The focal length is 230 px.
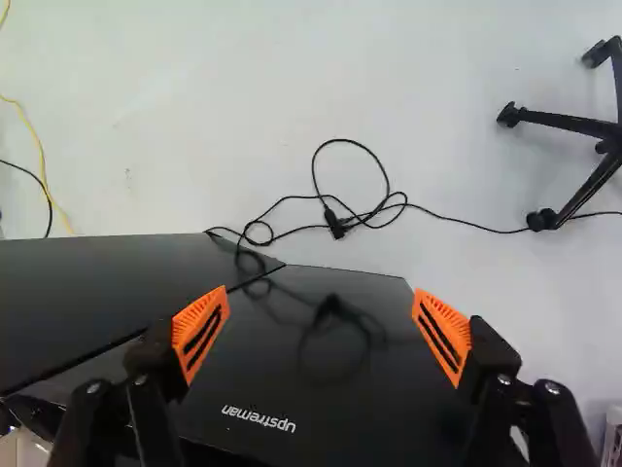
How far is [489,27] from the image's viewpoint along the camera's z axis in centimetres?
77.8

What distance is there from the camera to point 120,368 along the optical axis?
26.1 centimetres

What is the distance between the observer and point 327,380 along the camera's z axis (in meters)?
0.263

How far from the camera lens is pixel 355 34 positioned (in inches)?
34.19

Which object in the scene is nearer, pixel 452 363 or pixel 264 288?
pixel 452 363

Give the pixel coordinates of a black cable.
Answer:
(369,217)

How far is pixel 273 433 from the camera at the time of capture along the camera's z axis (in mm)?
191

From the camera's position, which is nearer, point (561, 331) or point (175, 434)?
point (175, 434)

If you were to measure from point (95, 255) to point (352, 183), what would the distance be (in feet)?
2.590

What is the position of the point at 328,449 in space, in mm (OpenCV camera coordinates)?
(7, 163, 182)

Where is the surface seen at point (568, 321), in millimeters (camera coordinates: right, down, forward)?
(881, 275, 795)

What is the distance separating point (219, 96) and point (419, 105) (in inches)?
32.61

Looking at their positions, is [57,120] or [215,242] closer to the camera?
[215,242]

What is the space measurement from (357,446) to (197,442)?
12.6cm

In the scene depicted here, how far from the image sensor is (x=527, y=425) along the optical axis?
0.331ft

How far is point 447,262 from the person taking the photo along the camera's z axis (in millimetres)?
864

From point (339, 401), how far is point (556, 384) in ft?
0.610

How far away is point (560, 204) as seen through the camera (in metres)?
0.779
